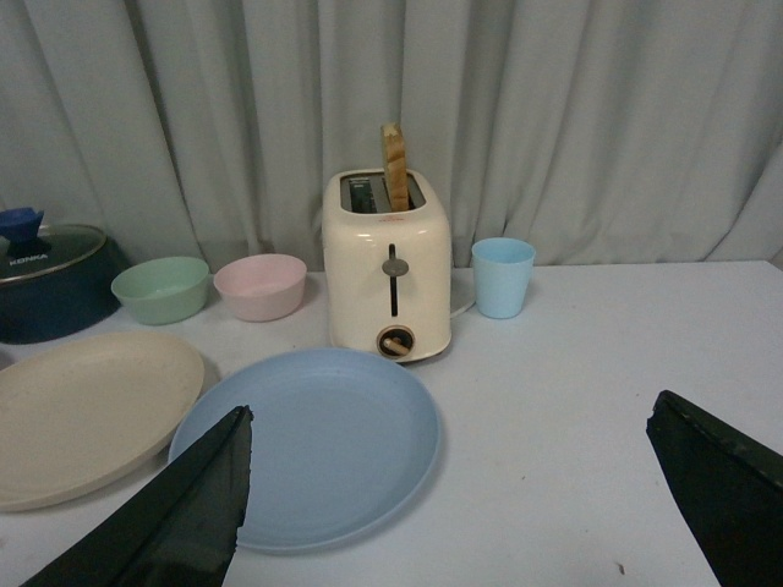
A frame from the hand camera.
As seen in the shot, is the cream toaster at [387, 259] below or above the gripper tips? In the shot, the cream toaster at [387, 259] is above the gripper tips.
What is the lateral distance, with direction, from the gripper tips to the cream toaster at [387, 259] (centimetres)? Roughly 1.4 cm left for the cream toaster at [387, 259].
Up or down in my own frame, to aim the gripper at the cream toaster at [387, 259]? To aim directly at the cream toaster at [387, 259], the end effector must shift, in its own frame, down.
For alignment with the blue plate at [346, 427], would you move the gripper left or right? The answer is left.
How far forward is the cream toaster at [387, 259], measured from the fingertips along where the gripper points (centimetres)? 34.1 cm forward.
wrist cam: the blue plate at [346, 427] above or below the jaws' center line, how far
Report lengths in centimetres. Just 26.1 cm down.
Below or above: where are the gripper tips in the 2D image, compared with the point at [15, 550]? The gripper tips appear above the point at [15, 550] in the 2D image.
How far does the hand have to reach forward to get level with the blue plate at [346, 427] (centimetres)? Close to 25.7 cm.
